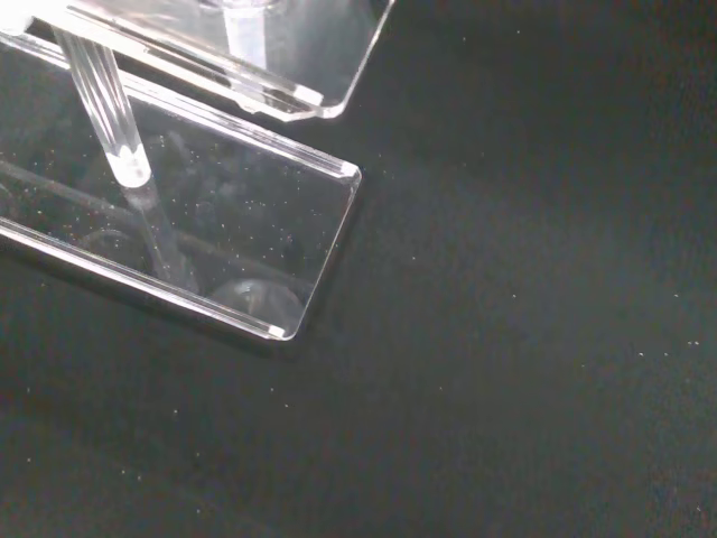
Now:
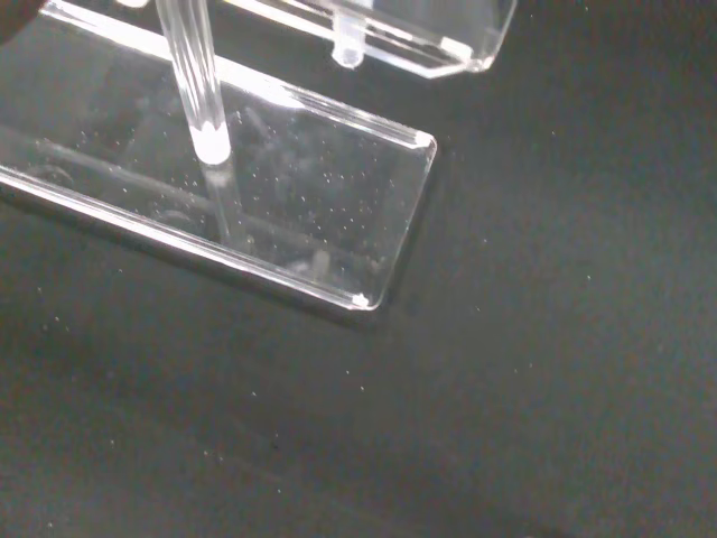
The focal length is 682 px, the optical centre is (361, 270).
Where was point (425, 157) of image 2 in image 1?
[349, 187]
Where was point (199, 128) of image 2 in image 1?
[116, 153]
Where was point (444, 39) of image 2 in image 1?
[298, 88]
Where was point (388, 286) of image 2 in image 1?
[308, 312]
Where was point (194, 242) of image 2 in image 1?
[109, 267]
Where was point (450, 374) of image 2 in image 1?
[365, 406]
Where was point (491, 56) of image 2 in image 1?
[342, 103]
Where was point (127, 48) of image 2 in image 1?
[52, 70]
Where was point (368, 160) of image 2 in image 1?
[292, 189]
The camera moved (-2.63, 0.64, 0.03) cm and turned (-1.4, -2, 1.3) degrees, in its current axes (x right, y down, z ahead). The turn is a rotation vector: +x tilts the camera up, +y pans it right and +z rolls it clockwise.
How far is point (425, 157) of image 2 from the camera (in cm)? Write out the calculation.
In image 1: (349, 187)
Lens distortion: small
Corrected for the turn = (349, 187) rotated by (1.4, 2, -1.3) degrees = (371, 170)
Disparity in x = 371 - 425 = -54 px
Pixels from centre = 371 - 361 = 10 px
Depth = (focal length * move right - pixels from centre * move ahead) / disparity = (682 * (-2.63) - 10 * 0.03) / (-54) = (-1793.66 - 0.3) / (-54) = -1793.96 / (-54) = 33.2 cm
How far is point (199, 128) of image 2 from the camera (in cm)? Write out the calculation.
In image 1: (116, 153)
Lens distortion: small
Corrected for the turn = (116, 153) rotated by (1.4, 2, -1.3) degrees = (139, 143)
Disparity in x = 139 - 199 = -60 px
Pixels from centre = 139 - 361 = -222 px
Depth = (focal length * move right - pixels from centre * move ahead) / disparity = (682 * (-2.63) - (-222) * 0.03) / (-60) = (-1793.66 - (-6.66)) / (-60) = -1787 / (-60) = 29.8 cm
